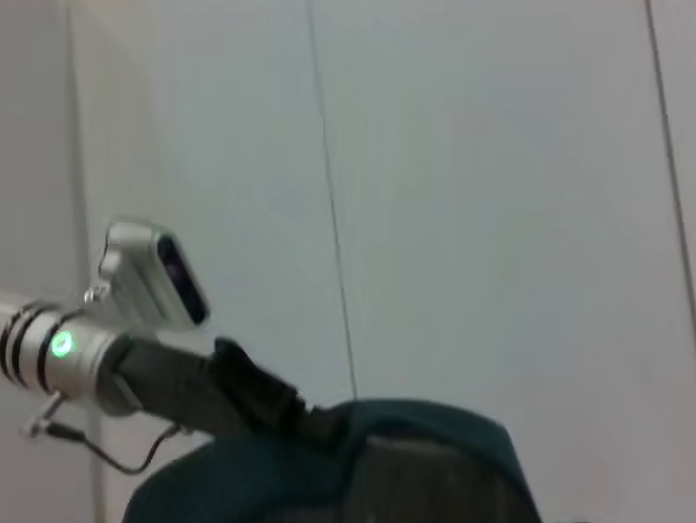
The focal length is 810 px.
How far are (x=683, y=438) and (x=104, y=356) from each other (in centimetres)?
37.8

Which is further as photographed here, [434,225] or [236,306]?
[236,306]

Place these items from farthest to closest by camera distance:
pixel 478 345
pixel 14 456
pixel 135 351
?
pixel 14 456, pixel 478 345, pixel 135 351

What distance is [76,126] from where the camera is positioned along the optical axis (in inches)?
57.80

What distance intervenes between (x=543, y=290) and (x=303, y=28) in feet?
1.339

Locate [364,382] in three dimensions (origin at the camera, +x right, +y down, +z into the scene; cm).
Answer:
(1.6, 11.8, 79.8)

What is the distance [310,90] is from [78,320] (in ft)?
1.324

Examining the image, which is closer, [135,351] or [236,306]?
[135,351]

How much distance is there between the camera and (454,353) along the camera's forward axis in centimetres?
69.7

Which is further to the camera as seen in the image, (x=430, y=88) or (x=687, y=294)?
(x=430, y=88)

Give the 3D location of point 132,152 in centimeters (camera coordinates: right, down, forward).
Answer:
(-33.2, -16.7, 125.3)

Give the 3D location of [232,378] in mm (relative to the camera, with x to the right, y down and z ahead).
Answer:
(-64, 65, 452)

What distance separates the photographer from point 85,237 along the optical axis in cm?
144.7

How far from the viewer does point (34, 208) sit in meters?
1.410

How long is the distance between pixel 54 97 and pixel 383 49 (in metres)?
0.920

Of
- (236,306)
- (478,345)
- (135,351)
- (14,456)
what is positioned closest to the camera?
(135,351)

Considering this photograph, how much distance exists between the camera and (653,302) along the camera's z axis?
54.9 centimetres

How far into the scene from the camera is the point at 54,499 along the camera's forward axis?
133.2cm

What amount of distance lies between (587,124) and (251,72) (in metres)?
0.482

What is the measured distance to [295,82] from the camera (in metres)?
0.876

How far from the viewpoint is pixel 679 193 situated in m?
0.533

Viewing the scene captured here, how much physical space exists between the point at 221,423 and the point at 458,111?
348 millimetres

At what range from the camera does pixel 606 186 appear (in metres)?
0.572
